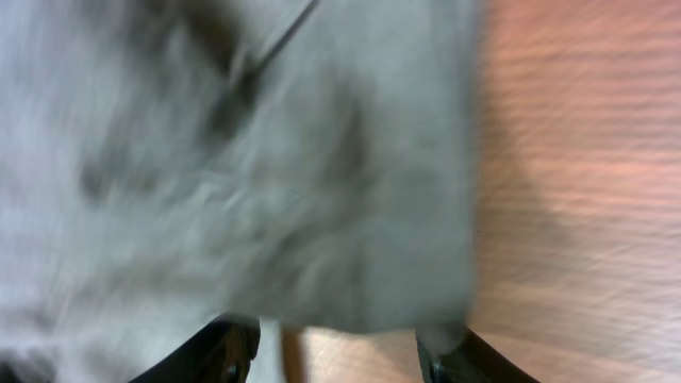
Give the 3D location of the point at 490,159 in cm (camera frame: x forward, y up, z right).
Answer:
(8.3, 0.8, 3.7)

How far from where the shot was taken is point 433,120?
0.279ft

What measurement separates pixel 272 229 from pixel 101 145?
0.079 meters

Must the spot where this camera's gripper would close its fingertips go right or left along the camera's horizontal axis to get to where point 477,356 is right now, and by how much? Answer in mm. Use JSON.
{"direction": "right", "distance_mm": 26}

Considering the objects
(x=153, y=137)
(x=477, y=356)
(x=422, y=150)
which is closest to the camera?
(x=477, y=356)

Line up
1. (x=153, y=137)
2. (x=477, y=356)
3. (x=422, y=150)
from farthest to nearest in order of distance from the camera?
(x=153, y=137) > (x=422, y=150) > (x=477, y=356)

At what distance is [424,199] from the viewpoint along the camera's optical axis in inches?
3.60

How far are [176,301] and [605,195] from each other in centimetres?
14.8

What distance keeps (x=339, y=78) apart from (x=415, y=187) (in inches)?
1.38

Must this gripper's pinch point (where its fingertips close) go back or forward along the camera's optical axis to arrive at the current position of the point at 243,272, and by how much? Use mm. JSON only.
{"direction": "forward", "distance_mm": 28}

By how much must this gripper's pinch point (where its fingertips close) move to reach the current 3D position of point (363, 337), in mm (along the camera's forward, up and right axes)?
(17, -13, 9)

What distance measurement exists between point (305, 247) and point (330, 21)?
2.57 inches

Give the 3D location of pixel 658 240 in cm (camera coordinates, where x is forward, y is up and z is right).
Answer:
(7.5, -1.1, 7.0)

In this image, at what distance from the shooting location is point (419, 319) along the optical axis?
0.333 ft

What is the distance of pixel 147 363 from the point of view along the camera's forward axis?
16.0cm

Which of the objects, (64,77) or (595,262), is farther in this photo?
(64,77)

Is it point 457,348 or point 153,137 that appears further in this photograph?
point 153,137

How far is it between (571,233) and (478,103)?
3.8 cm

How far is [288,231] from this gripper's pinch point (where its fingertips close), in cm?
3.1

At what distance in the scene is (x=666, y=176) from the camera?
0.071 metres

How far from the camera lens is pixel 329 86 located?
9.2cm

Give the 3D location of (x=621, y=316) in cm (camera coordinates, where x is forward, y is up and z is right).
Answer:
(8.2, -3.0, 6.8)

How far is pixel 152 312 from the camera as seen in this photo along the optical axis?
0.487 ft

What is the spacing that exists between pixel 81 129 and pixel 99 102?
0.017 meters

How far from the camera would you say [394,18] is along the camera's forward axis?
0.081 m

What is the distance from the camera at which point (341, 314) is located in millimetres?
112

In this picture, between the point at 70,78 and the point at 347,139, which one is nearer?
the point at 347,139
